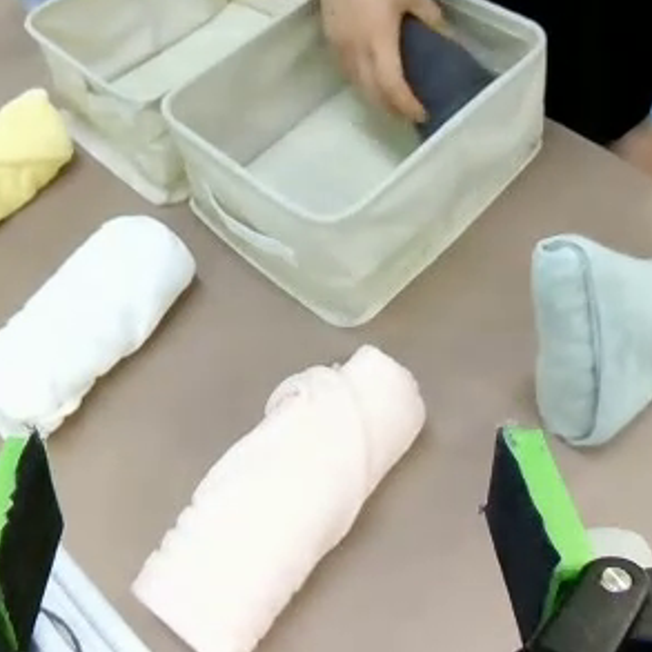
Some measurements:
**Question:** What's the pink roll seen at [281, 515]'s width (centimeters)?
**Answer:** roughly 9.9 centimeters

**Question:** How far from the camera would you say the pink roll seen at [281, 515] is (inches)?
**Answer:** Approximately 19.5 inches.

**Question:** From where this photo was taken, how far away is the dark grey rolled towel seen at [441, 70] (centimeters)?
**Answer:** I'd estimate 68.6 centimeters.

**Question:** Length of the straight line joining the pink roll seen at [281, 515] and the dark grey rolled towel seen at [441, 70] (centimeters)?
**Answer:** approx 39.5 centimeters

